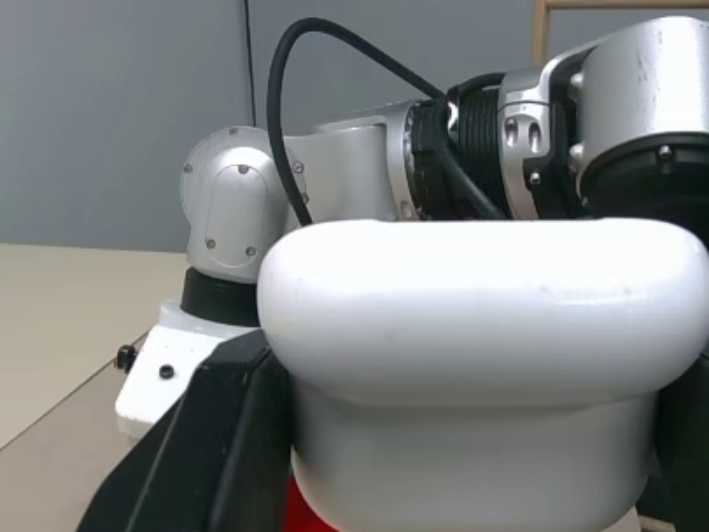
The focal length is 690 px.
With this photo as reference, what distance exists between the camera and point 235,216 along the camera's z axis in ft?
0.985

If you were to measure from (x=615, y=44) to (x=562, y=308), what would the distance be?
0.716 feet

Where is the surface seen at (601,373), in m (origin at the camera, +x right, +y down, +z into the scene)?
(0.027, 0.012, 0.072)

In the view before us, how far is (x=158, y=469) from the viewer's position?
0.066 m

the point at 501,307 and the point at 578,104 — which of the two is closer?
the point at 501,307

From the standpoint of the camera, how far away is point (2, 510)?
14.24 inches

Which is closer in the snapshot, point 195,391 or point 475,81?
point 195,391

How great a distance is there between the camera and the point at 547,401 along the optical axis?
77 mm

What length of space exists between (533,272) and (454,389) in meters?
0.016

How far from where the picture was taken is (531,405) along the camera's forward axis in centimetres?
7.8

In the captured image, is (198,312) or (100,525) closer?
(100,525)

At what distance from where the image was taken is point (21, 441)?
0.424 metres

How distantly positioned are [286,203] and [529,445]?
0.236m

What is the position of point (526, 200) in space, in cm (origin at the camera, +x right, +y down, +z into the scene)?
(6.8, -2.6, 27.2)

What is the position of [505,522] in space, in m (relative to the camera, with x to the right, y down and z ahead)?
(0.020, 0.034, 0.088)

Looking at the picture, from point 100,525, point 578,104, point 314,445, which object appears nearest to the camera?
point 100,525

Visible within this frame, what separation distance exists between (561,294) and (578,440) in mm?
22

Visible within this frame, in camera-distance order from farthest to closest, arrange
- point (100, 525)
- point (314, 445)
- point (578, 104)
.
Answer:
1. point (578, 104)
2. point (314, 445)
3. point (100, 525)

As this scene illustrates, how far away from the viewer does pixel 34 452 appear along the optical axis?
0.412 meters

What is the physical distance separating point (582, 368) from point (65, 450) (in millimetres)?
406

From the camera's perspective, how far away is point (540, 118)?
0.263 m

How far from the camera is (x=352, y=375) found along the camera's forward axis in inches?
2.97
